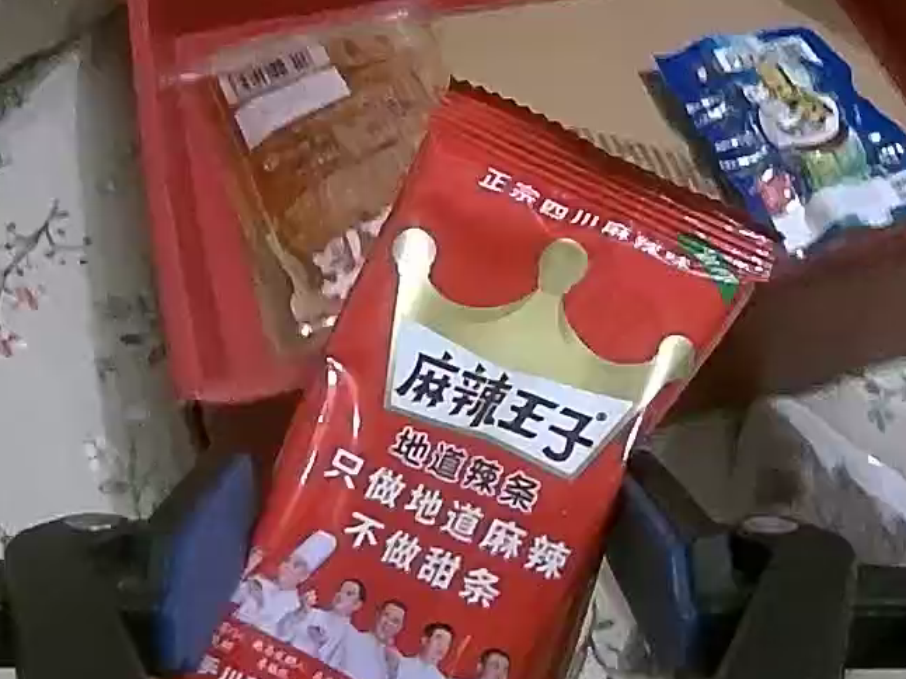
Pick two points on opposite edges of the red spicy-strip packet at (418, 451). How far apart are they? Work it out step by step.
Actual size ≈ 4.9 cm
Edge pixels: (304, 396), (602, 540)
Size in pixels = √((602 − 304)² + (540 − 396)²) = 331 px
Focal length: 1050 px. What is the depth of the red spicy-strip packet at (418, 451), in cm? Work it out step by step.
Distance = focal length × actual size / size in pixels = 1050 × 4.9 / 331 = 15.5 cm
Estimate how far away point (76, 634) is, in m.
0.08
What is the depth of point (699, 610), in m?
0.10
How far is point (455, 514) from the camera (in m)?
0.14
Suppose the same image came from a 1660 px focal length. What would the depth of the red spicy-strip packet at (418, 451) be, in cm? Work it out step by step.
Distance = focal length × actual size / size in pixels = 1660 × 4.9 / 331 = 24.6 cm
